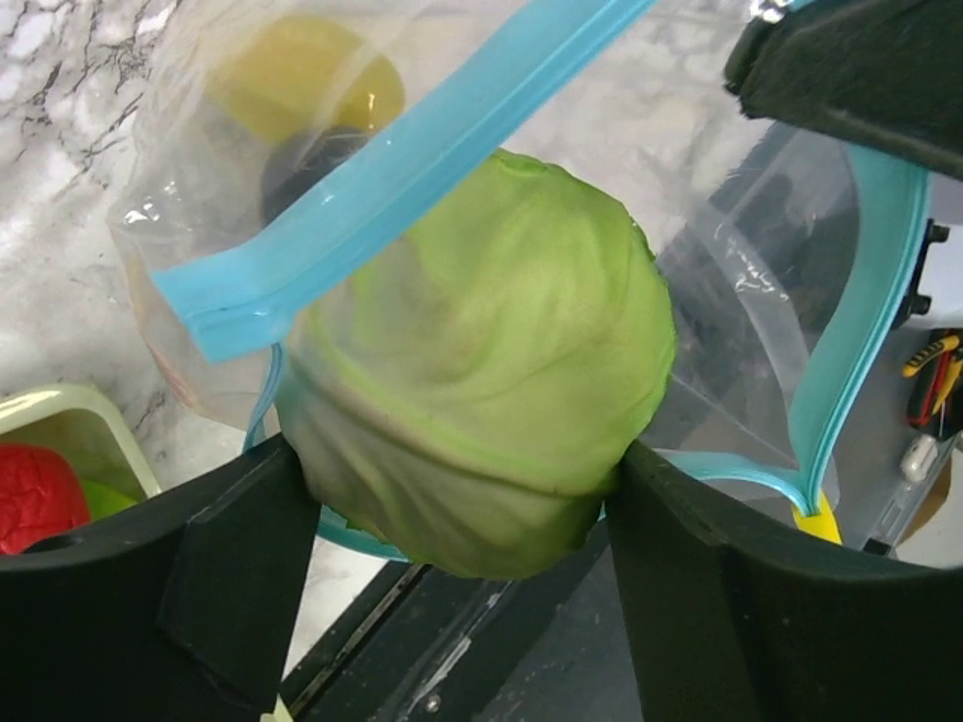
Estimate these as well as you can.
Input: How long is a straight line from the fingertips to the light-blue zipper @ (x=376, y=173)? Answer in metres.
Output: 0.081 metres.
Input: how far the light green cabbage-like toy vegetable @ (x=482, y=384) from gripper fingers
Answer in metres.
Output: 0.048 metres.
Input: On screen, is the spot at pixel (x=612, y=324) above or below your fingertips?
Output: Above.
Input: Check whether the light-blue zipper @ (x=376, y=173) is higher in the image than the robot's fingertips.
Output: Yes.
